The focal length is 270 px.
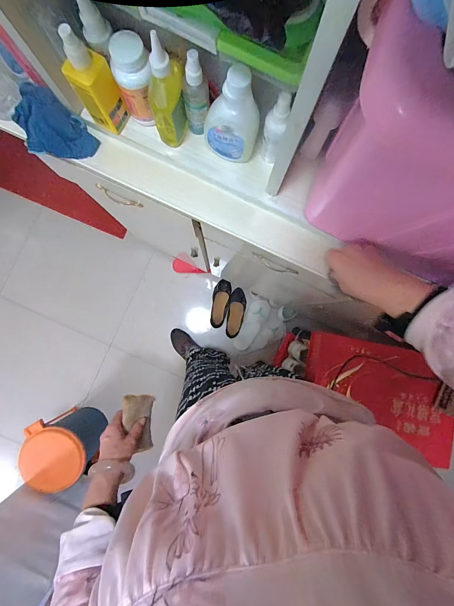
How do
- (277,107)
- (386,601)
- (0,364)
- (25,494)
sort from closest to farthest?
(386,601)
(277,107)
(25,494)
(0,364)

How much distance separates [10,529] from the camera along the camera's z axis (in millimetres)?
897

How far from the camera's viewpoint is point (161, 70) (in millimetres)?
352

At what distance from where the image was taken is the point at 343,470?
195 mm

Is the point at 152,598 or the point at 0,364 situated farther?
the point at 0,364

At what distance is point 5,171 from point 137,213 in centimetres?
78.7

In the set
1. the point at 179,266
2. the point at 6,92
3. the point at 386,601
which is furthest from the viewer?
the point at 179,266

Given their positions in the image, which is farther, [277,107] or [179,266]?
[179,266]

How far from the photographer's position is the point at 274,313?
132.8cm

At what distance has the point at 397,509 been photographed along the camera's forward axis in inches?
6.63

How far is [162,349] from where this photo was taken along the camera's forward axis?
1.407 metres

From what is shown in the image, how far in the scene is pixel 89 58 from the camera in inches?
13.89

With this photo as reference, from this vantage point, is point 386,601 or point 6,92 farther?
point 6,92

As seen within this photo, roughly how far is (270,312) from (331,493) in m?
1.158

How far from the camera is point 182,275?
1359mm

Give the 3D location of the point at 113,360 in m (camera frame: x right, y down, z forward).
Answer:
(-0.576, 0.293, 1.391)

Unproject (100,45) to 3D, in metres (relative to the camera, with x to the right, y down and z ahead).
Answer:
(-0.176, -0.358, 0.381)

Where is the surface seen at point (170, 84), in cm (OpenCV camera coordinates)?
(-7.9, -30.7, 38.4)

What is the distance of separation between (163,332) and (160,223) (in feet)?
1.766

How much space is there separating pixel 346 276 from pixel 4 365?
1872mm

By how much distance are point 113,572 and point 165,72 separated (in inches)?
20.58

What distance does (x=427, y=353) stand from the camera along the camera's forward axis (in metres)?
0.330

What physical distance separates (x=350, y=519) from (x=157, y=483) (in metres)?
0.188
